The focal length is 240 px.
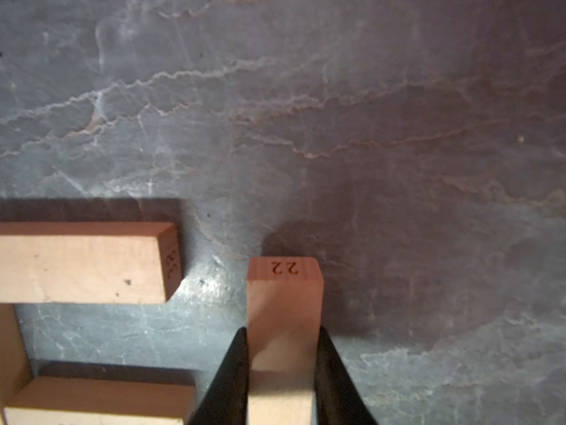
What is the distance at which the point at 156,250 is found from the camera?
79 mm

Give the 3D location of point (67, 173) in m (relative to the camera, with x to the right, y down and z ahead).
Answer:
(-0.081, -0.014, 0.088)

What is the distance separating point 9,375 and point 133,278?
0.080 metres

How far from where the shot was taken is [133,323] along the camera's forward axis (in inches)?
4.05

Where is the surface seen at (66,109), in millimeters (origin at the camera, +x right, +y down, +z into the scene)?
(-77, -34, 82)

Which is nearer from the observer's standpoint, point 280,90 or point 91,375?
point 280,90

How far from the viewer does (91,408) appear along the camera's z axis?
0.325 feet

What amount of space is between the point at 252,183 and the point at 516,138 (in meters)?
0.093

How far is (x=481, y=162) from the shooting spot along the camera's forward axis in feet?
0.281

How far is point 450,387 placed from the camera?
0.109 m

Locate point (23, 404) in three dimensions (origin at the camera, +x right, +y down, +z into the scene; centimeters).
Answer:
(-10.8, 7.4, 9.9)

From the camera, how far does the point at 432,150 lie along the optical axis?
0.085 m

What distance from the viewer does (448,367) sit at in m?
0.107

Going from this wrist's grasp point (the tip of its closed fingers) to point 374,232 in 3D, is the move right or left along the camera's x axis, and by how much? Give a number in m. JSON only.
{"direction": "right", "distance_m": 0.036}

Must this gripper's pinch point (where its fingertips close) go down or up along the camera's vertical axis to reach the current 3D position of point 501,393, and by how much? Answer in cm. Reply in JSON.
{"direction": "down", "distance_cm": 2.6}

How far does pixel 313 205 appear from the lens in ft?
0.296

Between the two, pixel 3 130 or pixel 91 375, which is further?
pixel 91 375

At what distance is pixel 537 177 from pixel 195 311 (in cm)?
13.9

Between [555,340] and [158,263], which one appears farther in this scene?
[555,340]

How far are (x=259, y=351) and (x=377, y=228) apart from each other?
59 millimetres

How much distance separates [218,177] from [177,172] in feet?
0.049

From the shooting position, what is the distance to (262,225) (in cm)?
9.2

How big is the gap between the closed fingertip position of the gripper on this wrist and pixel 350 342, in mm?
31

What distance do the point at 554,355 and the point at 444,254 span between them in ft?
0.223

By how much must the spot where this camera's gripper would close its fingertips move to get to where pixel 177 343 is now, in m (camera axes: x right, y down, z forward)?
(-0.046, 0.004, 0.009)
